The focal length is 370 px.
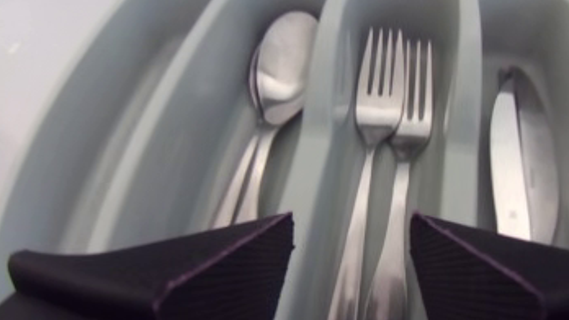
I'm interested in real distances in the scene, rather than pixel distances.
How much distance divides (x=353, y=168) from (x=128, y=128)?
0.148m

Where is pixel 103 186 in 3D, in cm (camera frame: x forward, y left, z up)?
(20.8, 11.1, -1.8)

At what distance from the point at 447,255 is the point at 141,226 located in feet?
0.388

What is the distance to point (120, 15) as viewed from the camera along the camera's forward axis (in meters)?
0.215

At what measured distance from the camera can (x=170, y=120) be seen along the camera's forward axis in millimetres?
159

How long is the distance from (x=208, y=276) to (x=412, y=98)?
14.7cm

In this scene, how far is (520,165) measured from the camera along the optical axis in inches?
5.91

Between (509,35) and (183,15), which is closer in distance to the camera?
(509,35)

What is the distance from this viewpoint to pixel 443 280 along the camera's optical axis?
0.092 metres

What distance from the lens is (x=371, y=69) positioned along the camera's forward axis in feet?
0.618

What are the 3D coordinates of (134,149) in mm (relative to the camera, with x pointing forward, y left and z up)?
(147, 63, 3)

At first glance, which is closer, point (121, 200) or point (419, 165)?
point (121, 200)

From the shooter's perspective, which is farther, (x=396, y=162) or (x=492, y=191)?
(x=396, y=162)

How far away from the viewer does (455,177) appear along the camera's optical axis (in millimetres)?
139

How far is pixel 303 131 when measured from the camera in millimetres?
166

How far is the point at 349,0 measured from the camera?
0.169 m

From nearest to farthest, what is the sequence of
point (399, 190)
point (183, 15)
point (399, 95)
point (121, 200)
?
point (121, 200), point (399, 190), point (399, 95), point (183, 15)

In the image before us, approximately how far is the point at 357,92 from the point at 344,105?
14mm

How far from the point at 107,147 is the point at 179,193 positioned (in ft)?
0.272

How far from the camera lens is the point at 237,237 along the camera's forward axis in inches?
3.65

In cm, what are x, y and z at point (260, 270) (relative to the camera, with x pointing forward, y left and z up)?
(10.1, 0.7, -3.1)

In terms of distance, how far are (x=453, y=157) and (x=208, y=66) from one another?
124 millimetres

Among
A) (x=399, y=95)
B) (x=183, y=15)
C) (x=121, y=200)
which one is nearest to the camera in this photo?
(x=121, y=200)
